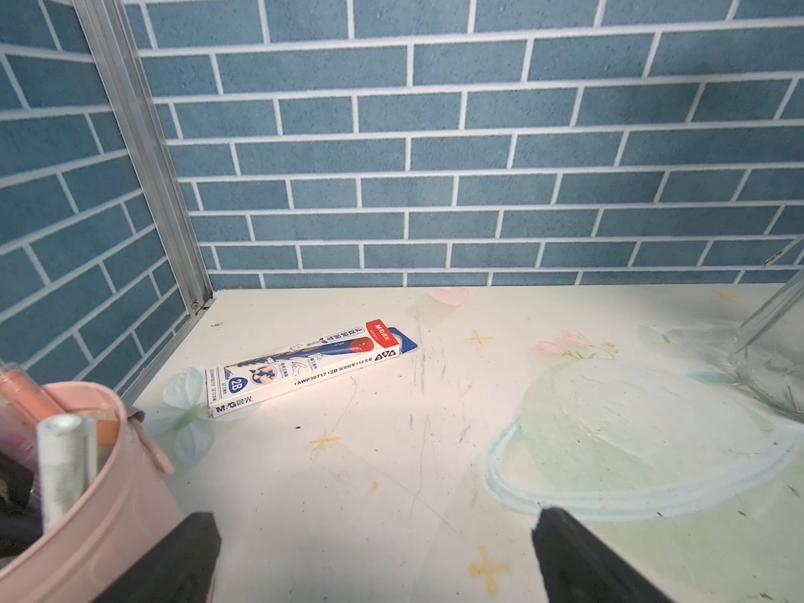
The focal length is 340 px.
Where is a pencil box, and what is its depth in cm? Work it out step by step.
Position in the image: (240, 384)
Edges: (207, 394), (398, 331)
Apparent span = sqrt((398 - 207)^2 + (394 - 331)^2) = 201 px
Real span: about 19.5 cm
Distance = focal length * real span / apparent span = 340 * 19.5 / 201 = 33.0 cm
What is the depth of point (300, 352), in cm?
34.0
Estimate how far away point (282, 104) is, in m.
0.371
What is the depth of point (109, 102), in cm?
35.4
